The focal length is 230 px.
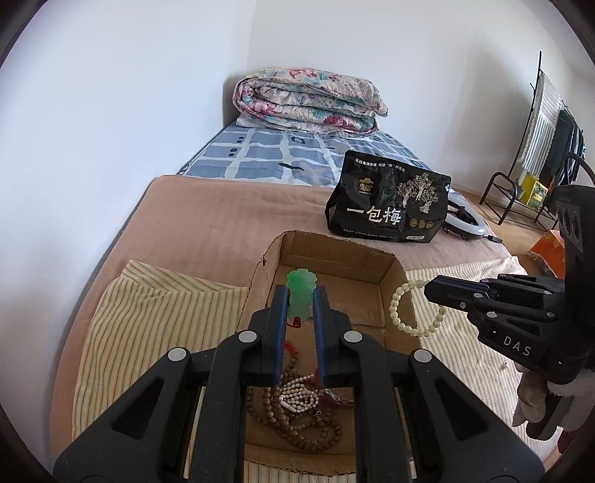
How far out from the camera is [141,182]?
0.39 meters

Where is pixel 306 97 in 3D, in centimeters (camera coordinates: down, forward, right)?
(-62.8, 91.6, 3.7)

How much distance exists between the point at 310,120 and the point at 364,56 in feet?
2.49

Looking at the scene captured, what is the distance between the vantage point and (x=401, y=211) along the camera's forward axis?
0.39 metres

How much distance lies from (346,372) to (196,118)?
0.79 m

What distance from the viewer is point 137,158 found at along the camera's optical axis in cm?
35.7

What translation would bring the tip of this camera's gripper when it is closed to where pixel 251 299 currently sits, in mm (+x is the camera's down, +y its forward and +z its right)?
(29, 84, -46)

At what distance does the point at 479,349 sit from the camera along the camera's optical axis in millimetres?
236

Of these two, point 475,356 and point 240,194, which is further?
point 240,194

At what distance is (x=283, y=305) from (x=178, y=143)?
0.62 m

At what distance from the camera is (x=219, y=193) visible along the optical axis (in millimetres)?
454

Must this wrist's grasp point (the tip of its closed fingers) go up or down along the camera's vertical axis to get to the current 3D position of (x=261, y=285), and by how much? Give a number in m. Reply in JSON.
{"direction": "down", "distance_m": 0.022}

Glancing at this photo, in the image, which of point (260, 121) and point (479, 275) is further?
point (260, 121)

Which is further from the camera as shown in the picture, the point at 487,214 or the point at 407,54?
the point at 487,214

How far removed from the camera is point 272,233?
0.39 meters

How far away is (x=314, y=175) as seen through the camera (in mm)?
607

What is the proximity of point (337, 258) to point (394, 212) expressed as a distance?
16.3 cm

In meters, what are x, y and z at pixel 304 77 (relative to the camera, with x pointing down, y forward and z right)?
(-0.692, 0.840, 0.024)

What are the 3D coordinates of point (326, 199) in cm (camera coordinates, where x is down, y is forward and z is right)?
(-7.7, 49.6, 6.1)

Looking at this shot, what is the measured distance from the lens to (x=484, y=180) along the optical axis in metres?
1.69

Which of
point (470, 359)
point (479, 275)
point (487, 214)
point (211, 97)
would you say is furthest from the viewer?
point (487, 214)

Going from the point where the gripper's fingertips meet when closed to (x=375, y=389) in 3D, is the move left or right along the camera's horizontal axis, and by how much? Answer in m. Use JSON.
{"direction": "right", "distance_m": 0.021}

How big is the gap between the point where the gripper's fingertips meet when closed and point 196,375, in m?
0.08

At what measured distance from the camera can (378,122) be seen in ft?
3.29

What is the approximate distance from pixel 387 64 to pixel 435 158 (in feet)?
2.85

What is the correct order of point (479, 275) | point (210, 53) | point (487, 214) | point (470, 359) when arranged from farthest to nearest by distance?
point (487, 214)
point (210, 53)
point (479, 275)
point (470, 359)

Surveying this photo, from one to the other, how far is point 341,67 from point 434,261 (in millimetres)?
1392
